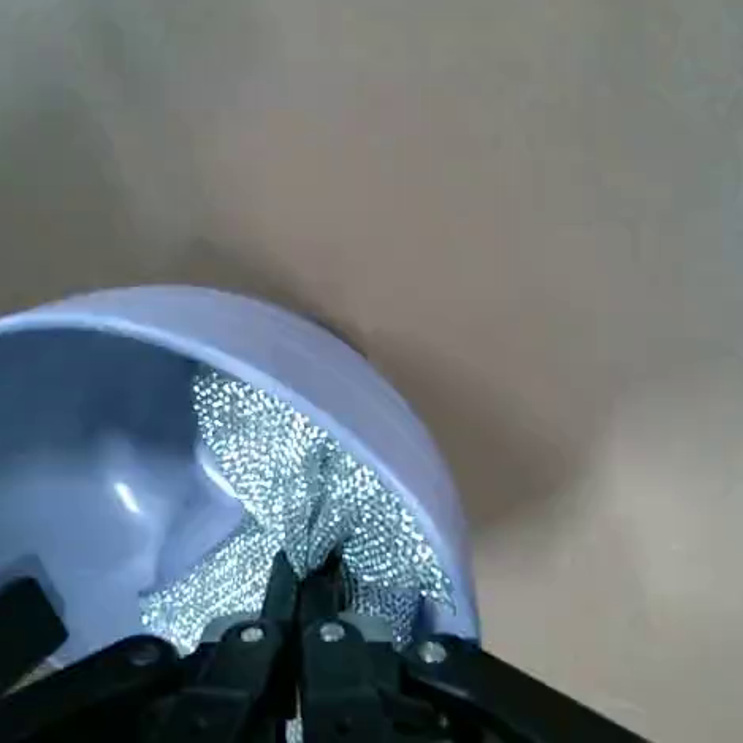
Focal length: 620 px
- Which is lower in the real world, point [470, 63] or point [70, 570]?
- point [470, 63]
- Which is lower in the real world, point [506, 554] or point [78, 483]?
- point [506, 554]
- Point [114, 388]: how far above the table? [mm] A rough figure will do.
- 18 mm
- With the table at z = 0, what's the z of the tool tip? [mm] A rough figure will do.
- 32 mm
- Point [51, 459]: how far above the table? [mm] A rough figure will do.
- 31 mm
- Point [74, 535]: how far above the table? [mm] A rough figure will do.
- 34 mm
